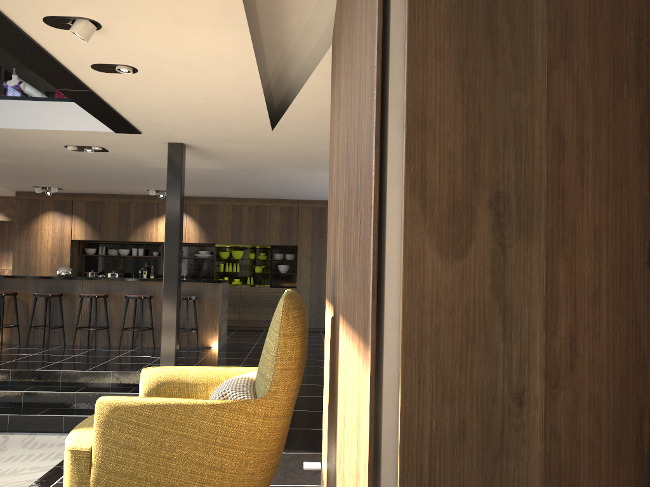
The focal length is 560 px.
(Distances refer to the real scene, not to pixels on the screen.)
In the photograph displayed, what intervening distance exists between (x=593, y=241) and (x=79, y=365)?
265 inches

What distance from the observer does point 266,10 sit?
3.94m

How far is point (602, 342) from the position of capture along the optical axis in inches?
46.7

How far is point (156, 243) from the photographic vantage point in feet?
39.1

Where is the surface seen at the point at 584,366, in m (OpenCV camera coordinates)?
(0.55, 0.24, 1.18)

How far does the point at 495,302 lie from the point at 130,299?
814 cm

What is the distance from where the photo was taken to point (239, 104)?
16.7 feet

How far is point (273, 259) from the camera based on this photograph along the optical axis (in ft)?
39.3

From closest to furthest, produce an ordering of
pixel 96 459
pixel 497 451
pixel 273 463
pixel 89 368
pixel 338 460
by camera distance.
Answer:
pixel 497 451 → pixel 338 460 → pixel 96 459 → pixel 273 463 → pixel 89 368

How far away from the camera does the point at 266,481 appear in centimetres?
232

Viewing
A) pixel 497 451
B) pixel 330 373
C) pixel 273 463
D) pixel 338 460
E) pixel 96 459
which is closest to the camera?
pixel 497 451

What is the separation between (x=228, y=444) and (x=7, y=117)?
555 cm

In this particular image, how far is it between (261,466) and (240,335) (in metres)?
8.29

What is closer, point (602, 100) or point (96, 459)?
point (602, 100)

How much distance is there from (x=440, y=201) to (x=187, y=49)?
10.5ft

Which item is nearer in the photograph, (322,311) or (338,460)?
(338,460)

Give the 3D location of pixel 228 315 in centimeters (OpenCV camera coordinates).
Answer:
(-196, 131, 1148)

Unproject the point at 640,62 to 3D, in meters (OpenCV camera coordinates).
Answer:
(0.68, -0.41, 1.21)

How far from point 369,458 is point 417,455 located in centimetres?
10

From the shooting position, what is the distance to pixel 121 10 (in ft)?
10.8

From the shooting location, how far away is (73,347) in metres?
8.25

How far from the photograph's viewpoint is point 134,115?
5.57 m

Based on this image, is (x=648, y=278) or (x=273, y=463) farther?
(x=273, y=463)
